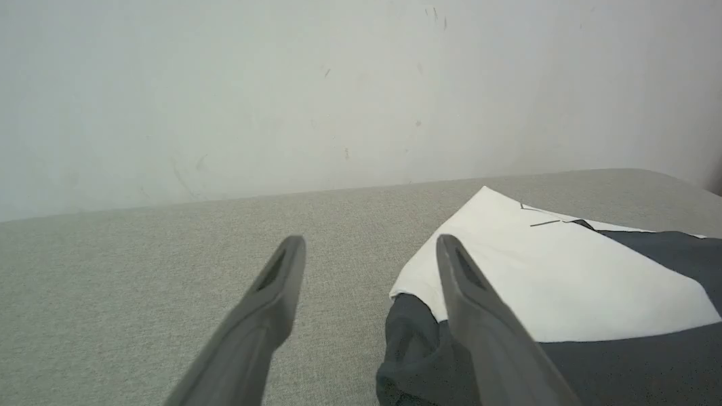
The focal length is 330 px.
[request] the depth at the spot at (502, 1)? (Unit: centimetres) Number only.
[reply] 49.6
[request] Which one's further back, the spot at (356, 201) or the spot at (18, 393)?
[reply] spot at (356, 201)
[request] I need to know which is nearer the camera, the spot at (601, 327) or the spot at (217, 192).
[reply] spot at (601, 327)
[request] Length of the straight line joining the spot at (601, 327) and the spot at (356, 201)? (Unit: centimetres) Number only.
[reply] 26.3
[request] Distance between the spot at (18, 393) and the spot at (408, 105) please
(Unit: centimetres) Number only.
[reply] 52.8
